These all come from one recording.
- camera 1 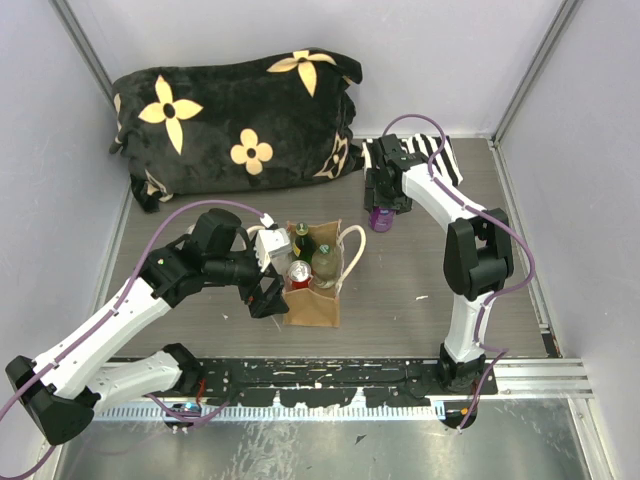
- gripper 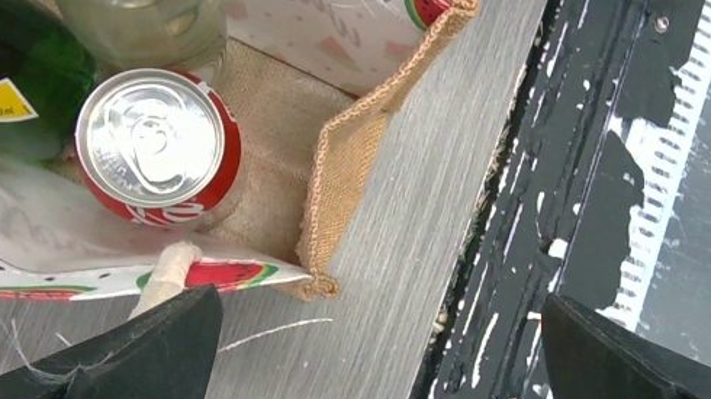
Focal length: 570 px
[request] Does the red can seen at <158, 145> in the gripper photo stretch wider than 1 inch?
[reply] Yes.
